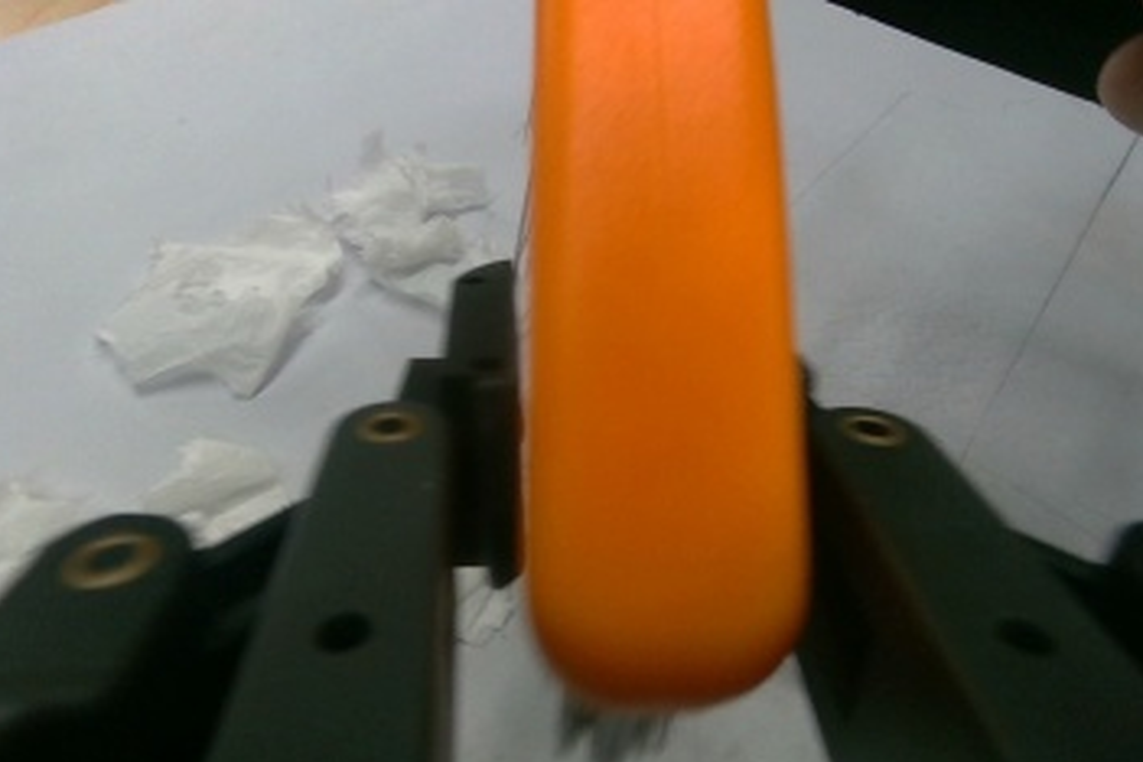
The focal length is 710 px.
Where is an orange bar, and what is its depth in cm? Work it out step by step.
Pixel: (665, 379)
Opposite edges: (532, 354), (792, 354)
Size in pixels = 792 − 532 = 260 px
Actual size ≈ 2.8 cm
Distance = focal length × actual size / size in pixels = 710 × 2.8 / 260 = 7.6 cm
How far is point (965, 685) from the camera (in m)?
0.050
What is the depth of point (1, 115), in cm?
26.4
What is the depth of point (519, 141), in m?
0.279
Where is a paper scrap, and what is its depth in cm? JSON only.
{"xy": [219, 496], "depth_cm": 17.2}
